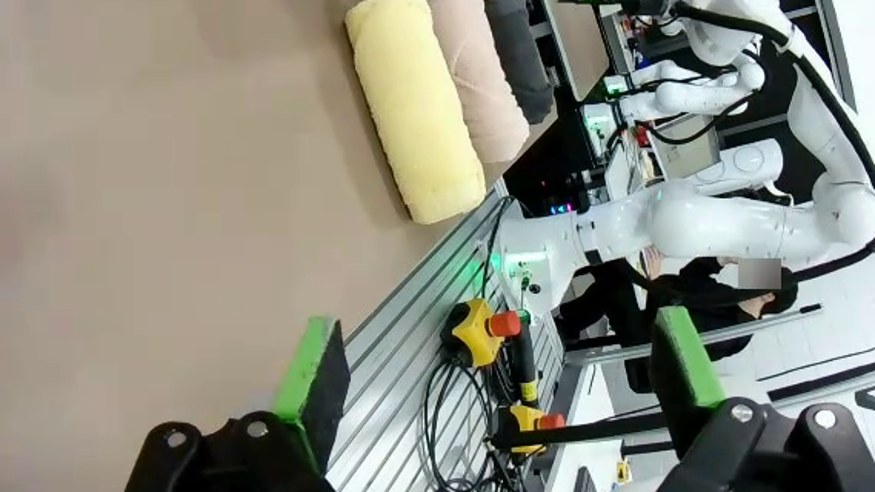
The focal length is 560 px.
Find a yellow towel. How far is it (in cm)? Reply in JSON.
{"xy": [408, 86], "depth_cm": 47.5}
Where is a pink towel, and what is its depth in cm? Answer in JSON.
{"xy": [494, 117], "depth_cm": 65.5}
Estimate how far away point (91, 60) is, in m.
0.25
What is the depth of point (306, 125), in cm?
41.6
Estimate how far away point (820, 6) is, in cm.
403.0
